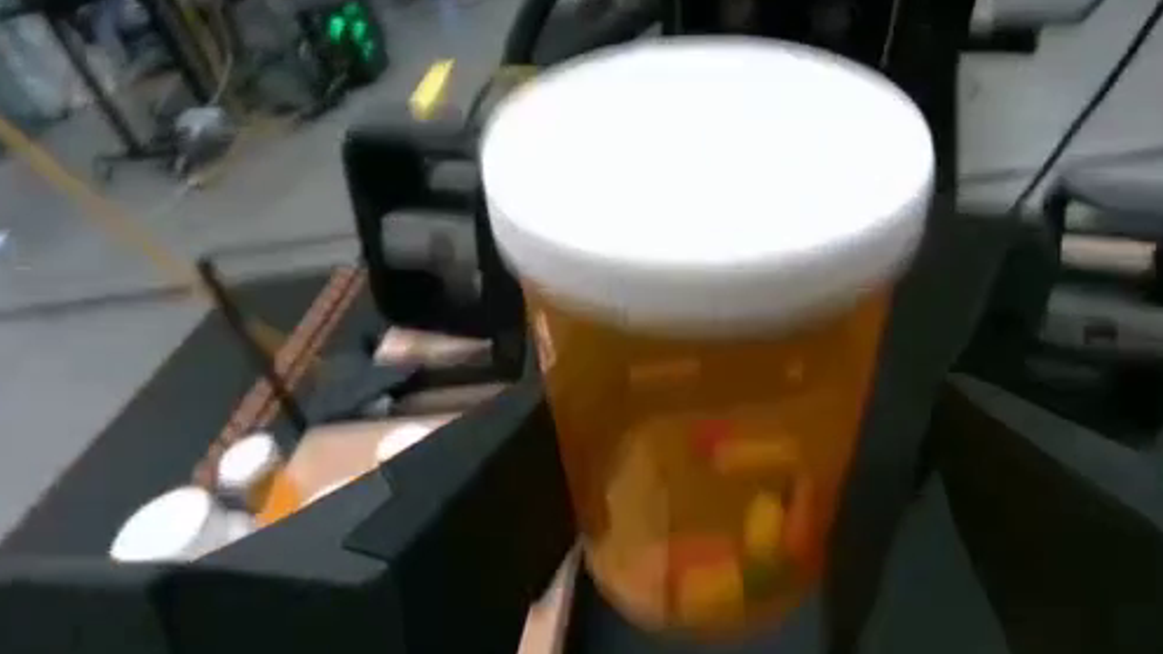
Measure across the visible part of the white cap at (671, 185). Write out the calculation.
Actual size ≈ 3.9 cm
Edge pixels: (486, 185), (932, 185)
Size in pixels = 932 - 486 = 446 px
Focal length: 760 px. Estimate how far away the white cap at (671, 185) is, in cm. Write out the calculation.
Depth = focal length * actual size / size in pixels = 760 * 3.9 / 446 = 6.6 cm
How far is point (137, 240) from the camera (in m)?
3.118
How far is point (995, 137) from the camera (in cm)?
244.3
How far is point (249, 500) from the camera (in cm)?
36.3
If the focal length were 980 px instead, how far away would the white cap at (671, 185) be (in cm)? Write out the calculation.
Depth = focal length * actual size / size in pixels = 980 * 3.9 / 446 = 8.6 cm
